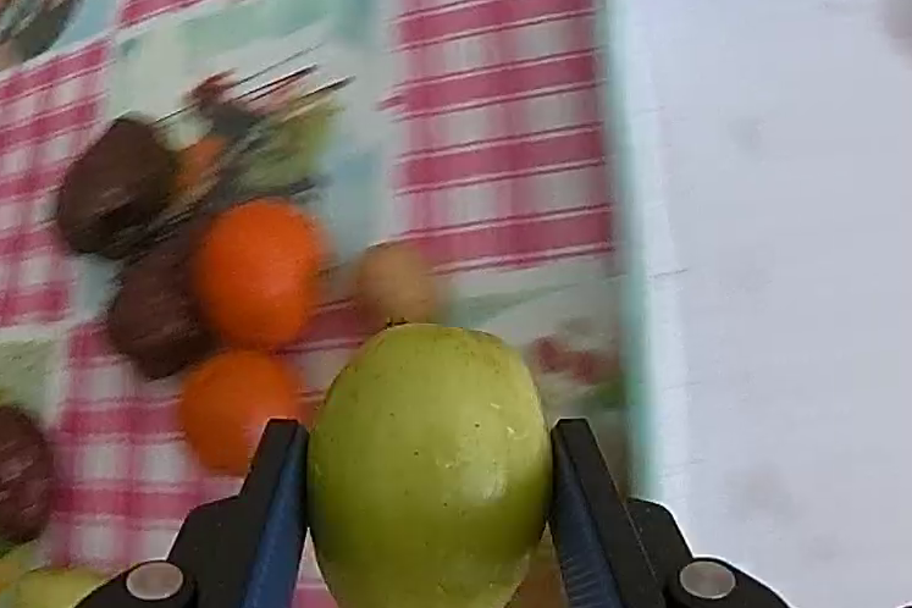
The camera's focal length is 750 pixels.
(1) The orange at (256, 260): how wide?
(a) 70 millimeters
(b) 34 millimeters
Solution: b
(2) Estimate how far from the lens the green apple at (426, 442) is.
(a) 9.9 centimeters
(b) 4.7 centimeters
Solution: a
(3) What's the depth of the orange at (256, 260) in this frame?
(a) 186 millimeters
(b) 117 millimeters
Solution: a
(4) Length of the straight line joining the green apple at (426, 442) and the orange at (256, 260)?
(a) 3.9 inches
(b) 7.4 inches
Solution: a
